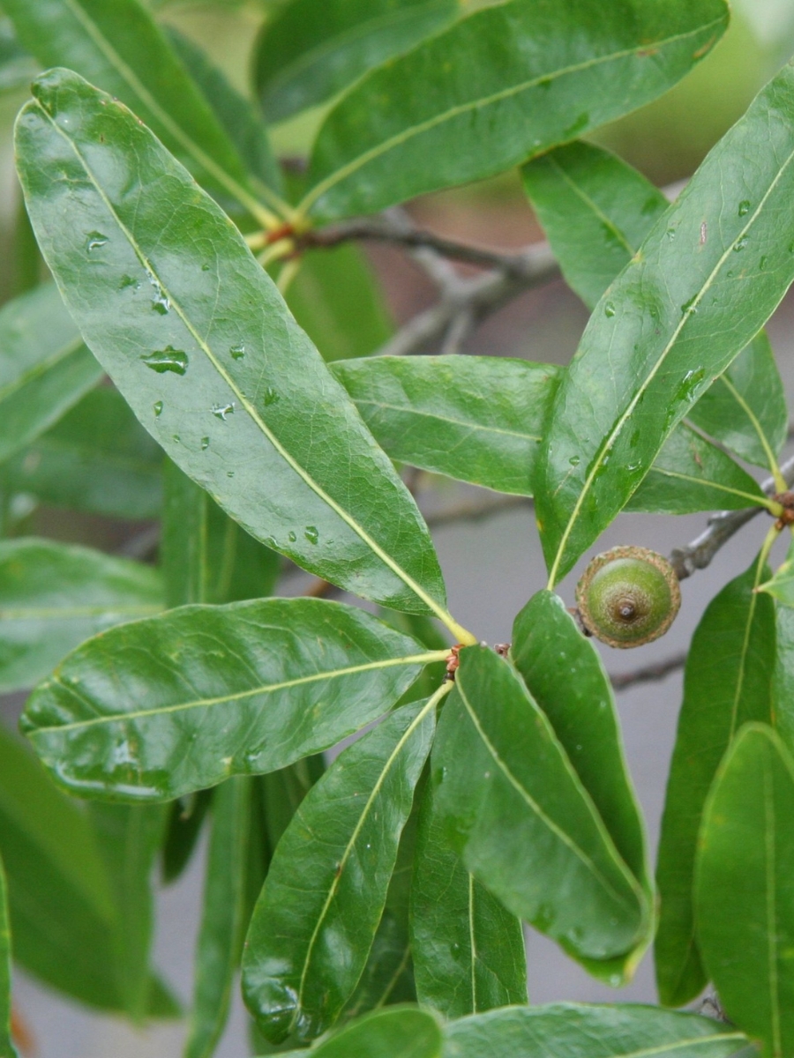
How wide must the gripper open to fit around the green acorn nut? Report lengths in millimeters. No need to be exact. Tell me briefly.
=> Something like 14 millimeters.
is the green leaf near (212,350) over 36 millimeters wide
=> no
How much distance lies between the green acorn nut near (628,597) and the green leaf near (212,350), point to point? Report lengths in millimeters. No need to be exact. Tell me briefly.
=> Around 66 millimeters, point to point.
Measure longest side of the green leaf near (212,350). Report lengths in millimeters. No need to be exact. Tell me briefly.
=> Somewhere around 90 millimeters.
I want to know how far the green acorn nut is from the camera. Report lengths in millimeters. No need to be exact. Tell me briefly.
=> Estimated at 208 millimeters.
